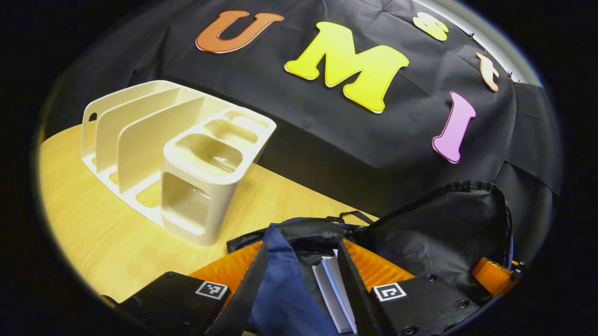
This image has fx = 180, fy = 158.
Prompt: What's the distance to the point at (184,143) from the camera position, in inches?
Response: 7.5

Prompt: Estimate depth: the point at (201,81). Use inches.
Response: 17.8

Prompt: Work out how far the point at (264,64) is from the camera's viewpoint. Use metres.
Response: 0.440

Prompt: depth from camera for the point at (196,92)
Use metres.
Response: 0.306

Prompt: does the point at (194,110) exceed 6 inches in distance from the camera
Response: Yes.

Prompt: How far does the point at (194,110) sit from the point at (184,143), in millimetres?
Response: 161

